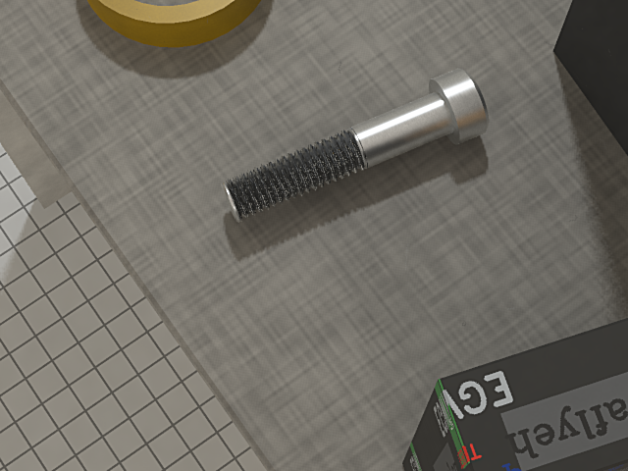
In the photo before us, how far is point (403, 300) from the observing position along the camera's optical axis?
0.54 meters

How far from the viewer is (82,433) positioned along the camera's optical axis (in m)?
1.43

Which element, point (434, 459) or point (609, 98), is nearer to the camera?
point (434, 459)

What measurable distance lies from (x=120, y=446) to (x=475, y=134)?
3.191ft

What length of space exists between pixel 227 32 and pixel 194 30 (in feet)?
0.07

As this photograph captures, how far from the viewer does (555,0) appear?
0.58m

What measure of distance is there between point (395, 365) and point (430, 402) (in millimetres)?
152

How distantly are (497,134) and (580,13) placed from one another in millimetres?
67

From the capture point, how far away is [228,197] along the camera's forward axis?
1.723 feet

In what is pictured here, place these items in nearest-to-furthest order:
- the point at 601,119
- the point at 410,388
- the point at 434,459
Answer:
the point at 434,459 < the point at 410,388 < the point at 601,119

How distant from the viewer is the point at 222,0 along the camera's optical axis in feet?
1.82

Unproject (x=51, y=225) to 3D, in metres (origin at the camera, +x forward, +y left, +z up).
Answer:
(1.507, 0.319, 0.013)

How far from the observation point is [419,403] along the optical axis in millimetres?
521

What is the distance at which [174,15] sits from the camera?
0.55m

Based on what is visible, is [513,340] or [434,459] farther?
[513,340]

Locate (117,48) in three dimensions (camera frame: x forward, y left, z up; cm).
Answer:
(57.4, 9.1, 8.7)

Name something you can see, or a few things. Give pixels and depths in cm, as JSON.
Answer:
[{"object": "bolt", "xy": [365, 144], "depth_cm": 53.1}]

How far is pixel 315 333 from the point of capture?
0.53m
